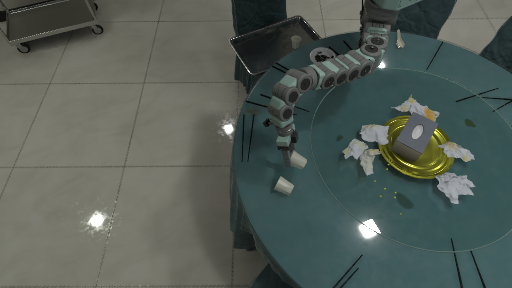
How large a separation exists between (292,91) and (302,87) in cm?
4.6

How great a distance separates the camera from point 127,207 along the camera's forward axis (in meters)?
2.203

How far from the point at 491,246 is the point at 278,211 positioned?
84.7 centimetres

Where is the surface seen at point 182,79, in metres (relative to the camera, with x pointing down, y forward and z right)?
(-0.549, 2.810, -0.626)

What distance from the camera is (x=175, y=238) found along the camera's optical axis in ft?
6.856

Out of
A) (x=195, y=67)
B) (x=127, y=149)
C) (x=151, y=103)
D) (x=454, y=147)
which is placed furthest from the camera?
(x=195, y=67)

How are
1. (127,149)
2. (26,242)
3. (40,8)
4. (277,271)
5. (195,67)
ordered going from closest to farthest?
1. (277,271)
2. (26,242)
3. (127,149)
4. (195,67)
5. (40,8)

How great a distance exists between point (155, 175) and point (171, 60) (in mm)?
1138

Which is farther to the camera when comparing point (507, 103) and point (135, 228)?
point (135, 228)

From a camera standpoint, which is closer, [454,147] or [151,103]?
[454,147]

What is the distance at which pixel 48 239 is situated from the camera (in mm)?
2093

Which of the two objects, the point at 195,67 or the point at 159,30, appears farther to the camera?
the point at 159,30

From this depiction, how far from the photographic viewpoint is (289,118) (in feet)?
4.012

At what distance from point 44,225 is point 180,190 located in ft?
2.916

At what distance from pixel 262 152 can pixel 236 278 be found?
2.892 feet

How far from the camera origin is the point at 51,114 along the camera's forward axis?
2622 millimetres

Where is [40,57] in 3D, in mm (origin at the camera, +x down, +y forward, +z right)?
(-777, 2965, -1937)

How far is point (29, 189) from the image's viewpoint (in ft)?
7.474

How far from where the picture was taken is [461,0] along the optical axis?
131.95 inches

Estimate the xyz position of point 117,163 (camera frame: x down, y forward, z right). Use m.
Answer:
(0.141, 2.381, -1.000)

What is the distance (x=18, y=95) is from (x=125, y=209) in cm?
148.0

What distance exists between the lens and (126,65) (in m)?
2.903

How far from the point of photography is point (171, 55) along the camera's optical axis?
2.965m
